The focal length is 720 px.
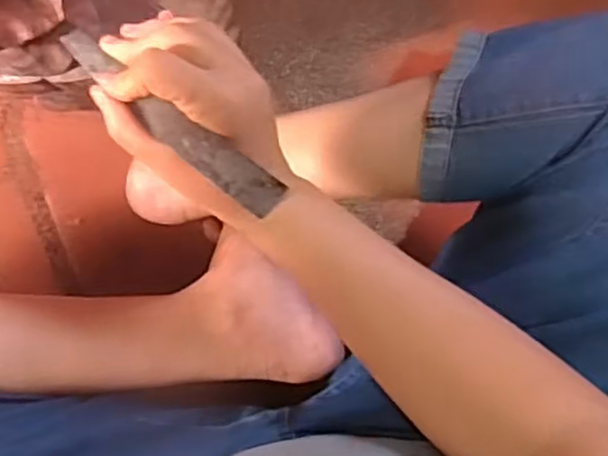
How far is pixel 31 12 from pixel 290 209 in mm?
172

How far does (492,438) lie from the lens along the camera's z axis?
35.7cm

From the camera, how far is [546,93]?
0.421m

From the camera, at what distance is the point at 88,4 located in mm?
429

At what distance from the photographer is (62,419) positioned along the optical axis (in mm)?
436

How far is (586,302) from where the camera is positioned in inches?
16.12

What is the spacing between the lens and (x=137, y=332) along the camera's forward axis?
1.521 feet

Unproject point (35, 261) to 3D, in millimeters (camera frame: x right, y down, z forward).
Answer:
(-222, 28, 589)

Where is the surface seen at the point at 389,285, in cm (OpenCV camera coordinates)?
(4.5, 3.0, 38.0)

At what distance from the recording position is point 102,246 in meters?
0.592

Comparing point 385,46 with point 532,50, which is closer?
point 532,50

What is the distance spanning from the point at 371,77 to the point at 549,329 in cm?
26.3

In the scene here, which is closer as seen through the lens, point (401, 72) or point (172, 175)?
point (172, 175)

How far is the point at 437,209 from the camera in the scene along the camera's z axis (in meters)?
0.602

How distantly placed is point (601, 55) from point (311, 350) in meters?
0.259

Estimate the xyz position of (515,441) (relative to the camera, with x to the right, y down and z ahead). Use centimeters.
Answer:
(10.2, 10.3, 34.9)

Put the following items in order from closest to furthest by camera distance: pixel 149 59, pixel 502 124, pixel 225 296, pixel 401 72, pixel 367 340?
pixel 149 59 → pixel 367 340 → pixel 502 124 → pixel 225 296 → pixel 401 72

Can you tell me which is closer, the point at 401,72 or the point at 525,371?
the point at 525,371

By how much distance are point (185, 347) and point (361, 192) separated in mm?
156

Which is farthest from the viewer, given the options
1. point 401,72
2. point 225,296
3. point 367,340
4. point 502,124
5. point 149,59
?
point 401,72

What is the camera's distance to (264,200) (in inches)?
13.89

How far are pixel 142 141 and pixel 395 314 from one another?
161 mm

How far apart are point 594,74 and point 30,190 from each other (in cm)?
42.8
